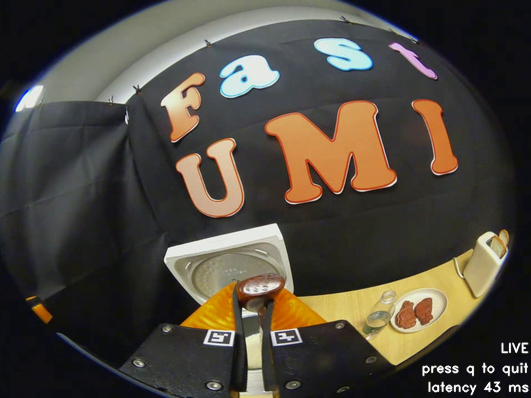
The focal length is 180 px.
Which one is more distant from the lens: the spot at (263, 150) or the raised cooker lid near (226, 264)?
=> the spot at (263, 150)
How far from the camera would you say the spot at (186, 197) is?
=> 28.9 inches
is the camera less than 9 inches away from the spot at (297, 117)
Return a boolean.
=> false
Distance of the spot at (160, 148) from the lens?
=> 27.9 inches
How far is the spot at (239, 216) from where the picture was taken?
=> 24.8 inches
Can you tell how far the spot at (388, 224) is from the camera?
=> 18.2 inches
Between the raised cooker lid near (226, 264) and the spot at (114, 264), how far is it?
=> 25.1 inches
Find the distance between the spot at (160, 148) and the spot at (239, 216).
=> 21.1 inches
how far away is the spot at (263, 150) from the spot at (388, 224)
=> 19.3 inches
